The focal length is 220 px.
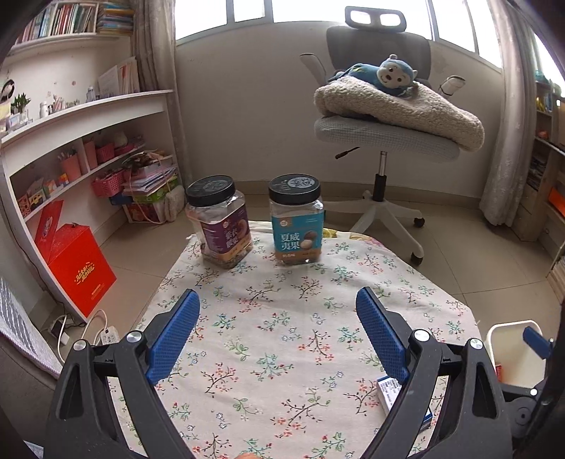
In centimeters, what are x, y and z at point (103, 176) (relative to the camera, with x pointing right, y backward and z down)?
(-101.8, -93.3, -33.5)

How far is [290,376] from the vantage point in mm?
252

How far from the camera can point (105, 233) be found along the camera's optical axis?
3.483 ft

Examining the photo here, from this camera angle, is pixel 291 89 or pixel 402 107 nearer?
pixel 402 107

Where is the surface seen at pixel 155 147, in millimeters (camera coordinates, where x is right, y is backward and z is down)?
(-770, -1140, -547)

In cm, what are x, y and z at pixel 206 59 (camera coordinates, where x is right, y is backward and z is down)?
(-40.6, -89.4, -99.6)

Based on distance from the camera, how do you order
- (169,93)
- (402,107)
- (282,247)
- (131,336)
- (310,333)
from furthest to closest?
(169,93) > (402,107) > (282,247) > (310,333) > (131,336)

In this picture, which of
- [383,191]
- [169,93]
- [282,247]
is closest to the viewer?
[282,247]

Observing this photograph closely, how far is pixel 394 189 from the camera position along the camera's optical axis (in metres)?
1.190

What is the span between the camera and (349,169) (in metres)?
1.197

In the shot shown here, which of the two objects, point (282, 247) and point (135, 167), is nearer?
point (282, 247)

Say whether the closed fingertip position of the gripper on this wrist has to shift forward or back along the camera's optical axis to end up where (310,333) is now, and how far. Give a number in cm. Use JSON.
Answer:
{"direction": "forward", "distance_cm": 17.9}

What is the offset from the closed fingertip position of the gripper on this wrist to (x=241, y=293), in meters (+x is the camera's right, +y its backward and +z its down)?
(-0.065, -0.249, 0.074)

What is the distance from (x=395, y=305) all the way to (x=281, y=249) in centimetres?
23.8

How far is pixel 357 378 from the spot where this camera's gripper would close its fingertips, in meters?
0.224

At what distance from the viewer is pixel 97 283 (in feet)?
2.199

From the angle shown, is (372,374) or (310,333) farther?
(310,333)

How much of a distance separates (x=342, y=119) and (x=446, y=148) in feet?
1.079

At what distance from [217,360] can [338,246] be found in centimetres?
33.4

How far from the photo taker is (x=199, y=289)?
0.393 meters

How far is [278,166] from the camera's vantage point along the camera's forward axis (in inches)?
49.36

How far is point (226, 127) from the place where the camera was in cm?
113.7

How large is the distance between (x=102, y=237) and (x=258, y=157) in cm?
110.9

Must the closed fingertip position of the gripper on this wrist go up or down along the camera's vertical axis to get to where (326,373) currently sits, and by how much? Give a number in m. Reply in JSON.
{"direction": "down", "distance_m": 0.159}

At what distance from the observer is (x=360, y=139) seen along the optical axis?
53.1 centimetres

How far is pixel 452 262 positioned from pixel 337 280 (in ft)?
2.463

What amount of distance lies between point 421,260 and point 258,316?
2.367 feet
